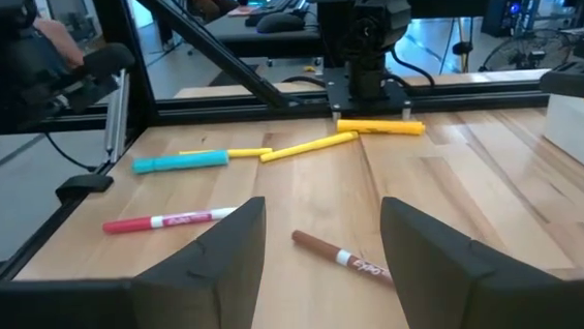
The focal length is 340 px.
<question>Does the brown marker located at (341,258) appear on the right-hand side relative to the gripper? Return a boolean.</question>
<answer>True</answer>
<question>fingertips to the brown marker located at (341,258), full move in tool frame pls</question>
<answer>Right 2.8 centimeters, down 12.3 centimeters, forward 13.5 centimeters</answer>
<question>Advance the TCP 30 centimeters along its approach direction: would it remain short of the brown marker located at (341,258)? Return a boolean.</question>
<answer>False</answer>
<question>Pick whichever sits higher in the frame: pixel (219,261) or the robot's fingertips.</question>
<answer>The robot's fingertips</answer>
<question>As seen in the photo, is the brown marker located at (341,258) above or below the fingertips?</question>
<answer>Below</answer>
